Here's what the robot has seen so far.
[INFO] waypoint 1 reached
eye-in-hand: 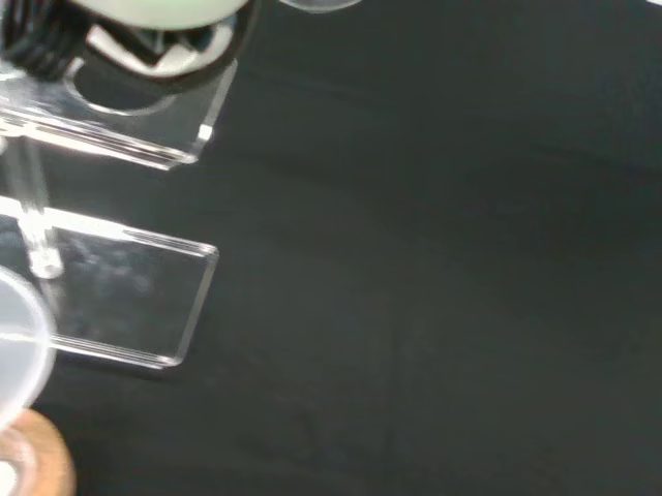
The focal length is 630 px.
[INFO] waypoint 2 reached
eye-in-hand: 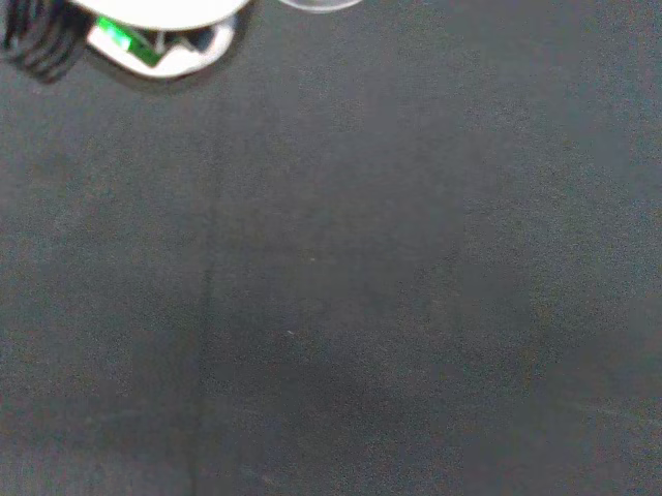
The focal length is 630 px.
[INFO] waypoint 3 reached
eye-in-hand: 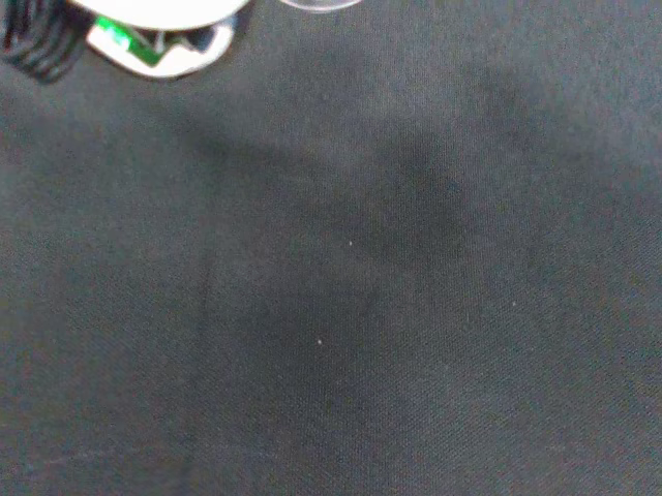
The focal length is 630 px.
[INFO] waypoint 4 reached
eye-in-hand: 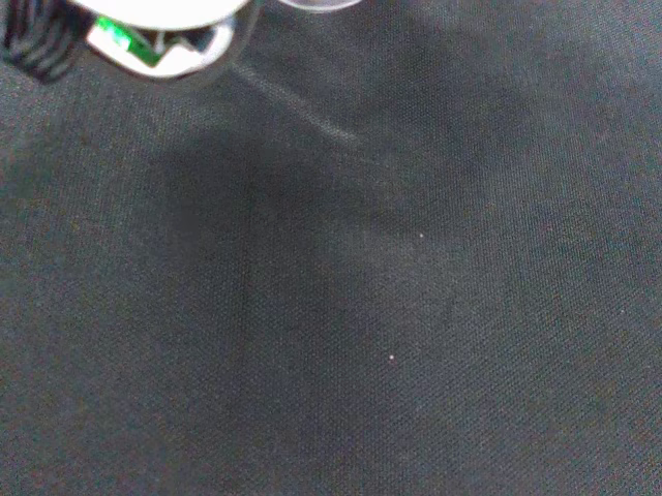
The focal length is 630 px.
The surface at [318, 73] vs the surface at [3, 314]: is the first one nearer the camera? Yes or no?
No.
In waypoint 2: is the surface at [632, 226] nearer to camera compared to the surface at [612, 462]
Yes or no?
No.
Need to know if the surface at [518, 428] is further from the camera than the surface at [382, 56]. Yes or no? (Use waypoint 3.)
No.
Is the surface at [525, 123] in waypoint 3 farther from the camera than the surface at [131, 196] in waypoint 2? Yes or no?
No.
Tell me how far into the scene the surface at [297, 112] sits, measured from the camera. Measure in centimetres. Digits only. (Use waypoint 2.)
26.6
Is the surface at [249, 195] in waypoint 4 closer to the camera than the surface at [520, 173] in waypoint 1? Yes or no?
Yes.
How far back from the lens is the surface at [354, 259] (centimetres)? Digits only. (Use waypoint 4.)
13.7
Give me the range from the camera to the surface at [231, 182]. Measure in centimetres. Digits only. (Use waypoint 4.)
13.9
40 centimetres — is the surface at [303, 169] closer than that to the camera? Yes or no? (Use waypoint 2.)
Yes.
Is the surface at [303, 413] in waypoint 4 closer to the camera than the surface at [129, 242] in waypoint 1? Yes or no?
Yes.
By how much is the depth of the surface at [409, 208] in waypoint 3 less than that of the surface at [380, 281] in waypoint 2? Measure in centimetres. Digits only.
5.7
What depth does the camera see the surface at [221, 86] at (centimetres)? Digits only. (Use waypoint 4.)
15.0
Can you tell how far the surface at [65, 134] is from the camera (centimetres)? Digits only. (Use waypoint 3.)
17.5
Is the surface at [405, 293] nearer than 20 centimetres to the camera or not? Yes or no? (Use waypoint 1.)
No.
